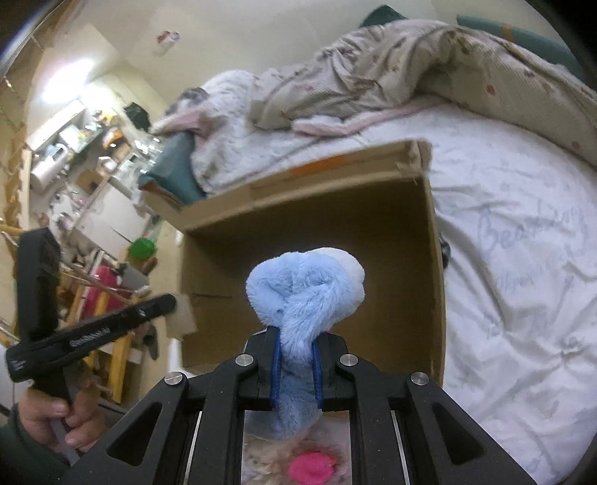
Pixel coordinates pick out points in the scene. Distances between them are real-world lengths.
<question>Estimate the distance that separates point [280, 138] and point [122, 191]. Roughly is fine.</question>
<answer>About 98 inches</answer>
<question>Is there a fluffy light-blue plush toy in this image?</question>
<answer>Yes</answer>
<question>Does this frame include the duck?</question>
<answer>No</answer>
